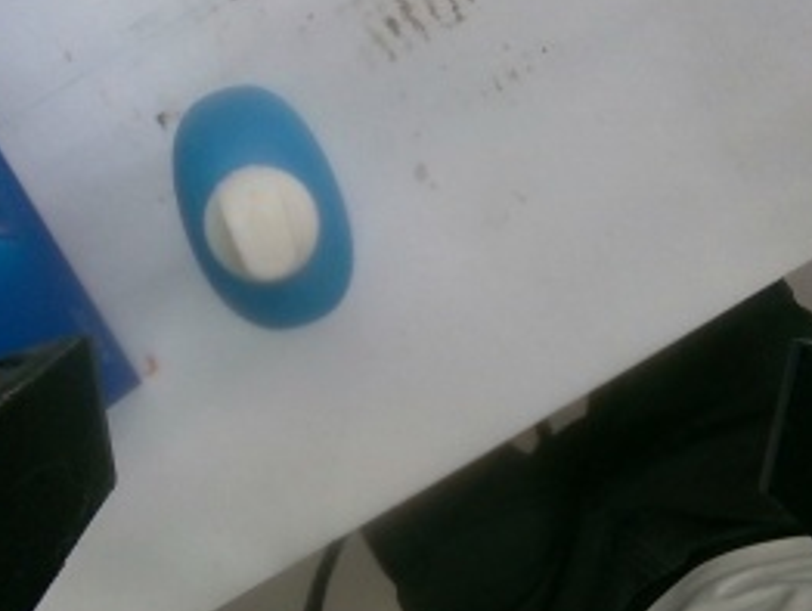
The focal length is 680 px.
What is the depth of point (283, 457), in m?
0.40
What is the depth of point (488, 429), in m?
0.41
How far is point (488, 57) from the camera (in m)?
0.38
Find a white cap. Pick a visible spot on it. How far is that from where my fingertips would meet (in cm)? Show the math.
Where the fingertips would meet: pixel (426, 380), depth ≈ 11.4 cm
White cap: pixel (261, 212), depth ≈ 18.5 cm
Forward = object depth − fingertip depth = 18.5 − 11.4 = 7.1 cm
Right of the fingertips ≈ -3.9 cm
Down from the fingertips ≈ -4.1 cm
Straight-line distance = √(forward² + right² + down²) = √(7.1² + (-3.9)² + (-4.1)²) = 9.1 cm
